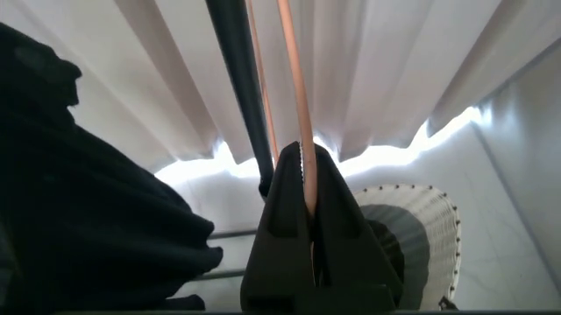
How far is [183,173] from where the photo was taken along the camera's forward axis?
1.244m

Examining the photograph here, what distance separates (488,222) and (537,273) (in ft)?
0.757

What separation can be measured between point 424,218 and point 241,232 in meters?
0.671

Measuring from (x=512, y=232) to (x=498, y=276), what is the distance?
0.633 ft

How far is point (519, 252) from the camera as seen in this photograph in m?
1.087

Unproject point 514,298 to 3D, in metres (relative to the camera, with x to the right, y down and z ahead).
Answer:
(0.865, 0.527, 1.024)

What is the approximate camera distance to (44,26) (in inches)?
23.62

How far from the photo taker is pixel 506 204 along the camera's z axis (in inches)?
45.69

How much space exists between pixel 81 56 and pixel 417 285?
41.55 inches

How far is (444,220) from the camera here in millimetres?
728

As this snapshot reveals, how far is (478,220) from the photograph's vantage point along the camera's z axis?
1.135m

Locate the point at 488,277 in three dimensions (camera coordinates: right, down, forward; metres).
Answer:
(0.793, 0.462, 1.054)

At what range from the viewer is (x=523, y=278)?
3.445ft

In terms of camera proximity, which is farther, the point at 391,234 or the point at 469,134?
the point at 469,134

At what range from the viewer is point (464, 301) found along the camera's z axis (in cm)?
102.3

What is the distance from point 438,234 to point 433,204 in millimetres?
79

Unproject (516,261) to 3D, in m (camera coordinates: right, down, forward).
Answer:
(0.916, 0.407, 1.073)

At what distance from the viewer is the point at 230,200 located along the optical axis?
119.0 centimetres

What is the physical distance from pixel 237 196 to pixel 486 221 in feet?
3.361
